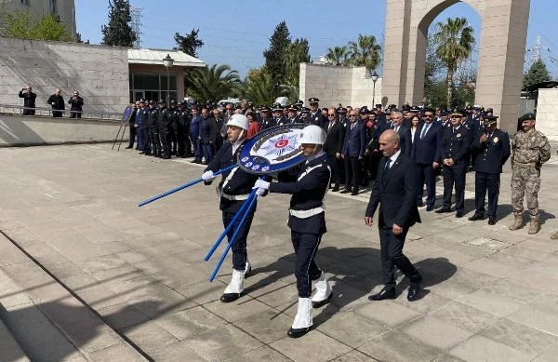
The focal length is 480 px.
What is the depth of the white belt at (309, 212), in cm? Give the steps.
Endpoints: (289, 214), (324, 211)
Physical size ~ 31.3 cm
Size in pixels = sqrt((324 - 289)**2 + (214 - 211)**2) = 35 px
Depth = focal length * physical size / size in pixels = 480 * 31.3 / 35 = 429.3 cm
